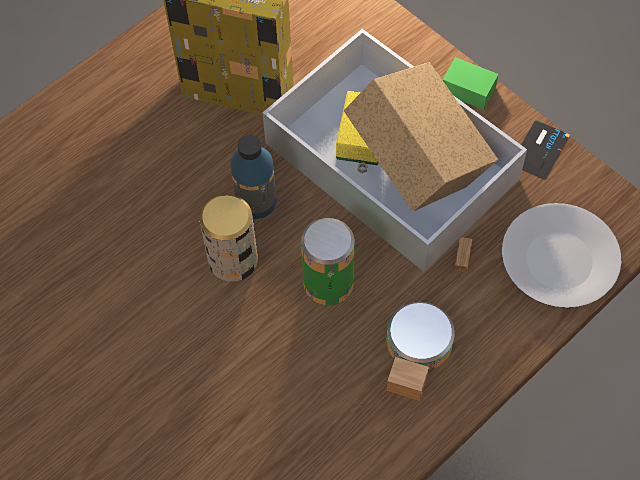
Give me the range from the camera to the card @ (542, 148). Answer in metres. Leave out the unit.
1.64

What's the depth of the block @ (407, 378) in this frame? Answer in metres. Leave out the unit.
1.44

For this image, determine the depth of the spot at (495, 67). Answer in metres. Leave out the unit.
2.52

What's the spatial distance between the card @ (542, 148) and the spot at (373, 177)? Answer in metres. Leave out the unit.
0.24

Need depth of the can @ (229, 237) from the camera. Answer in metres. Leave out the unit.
1.44

